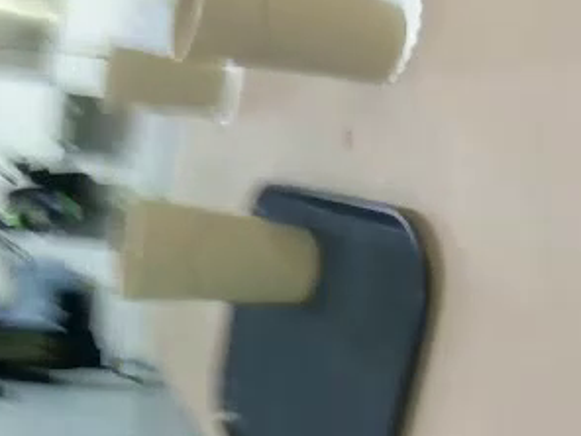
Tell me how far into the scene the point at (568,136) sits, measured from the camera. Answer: About 35cm
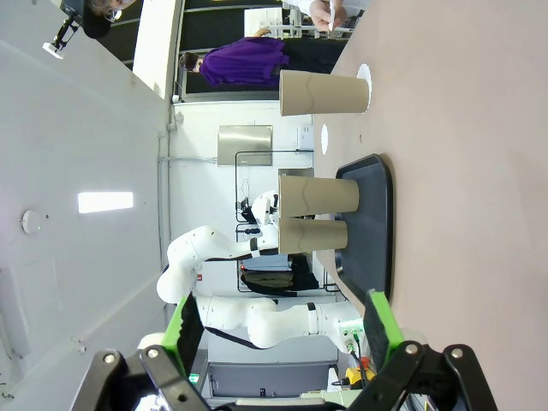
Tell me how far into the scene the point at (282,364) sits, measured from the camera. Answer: About 443cm
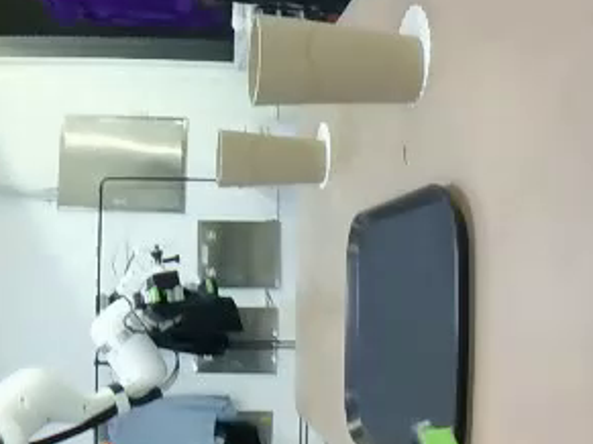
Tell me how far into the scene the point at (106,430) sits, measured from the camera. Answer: About 417cm
